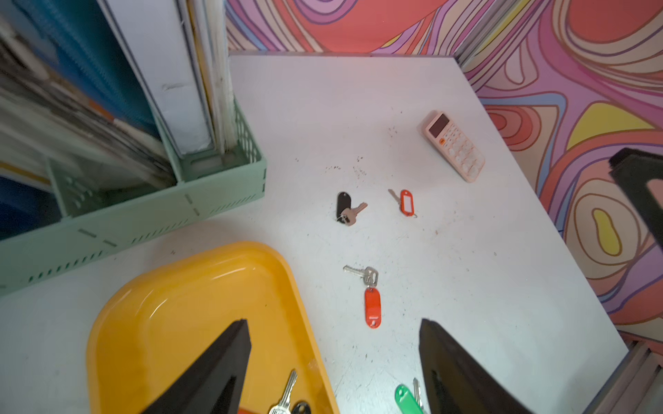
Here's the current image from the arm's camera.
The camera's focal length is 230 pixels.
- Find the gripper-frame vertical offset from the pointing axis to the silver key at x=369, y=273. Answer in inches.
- Down by 5.9in
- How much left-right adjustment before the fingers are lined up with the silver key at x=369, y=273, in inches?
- Right by 2.1in
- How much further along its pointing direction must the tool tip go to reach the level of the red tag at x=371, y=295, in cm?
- 17.2cm
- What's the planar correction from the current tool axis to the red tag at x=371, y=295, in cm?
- Right by 5.5cm, down by 16.6cm
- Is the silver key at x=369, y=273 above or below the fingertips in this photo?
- Above
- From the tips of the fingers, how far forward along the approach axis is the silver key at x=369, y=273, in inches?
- 7.7in
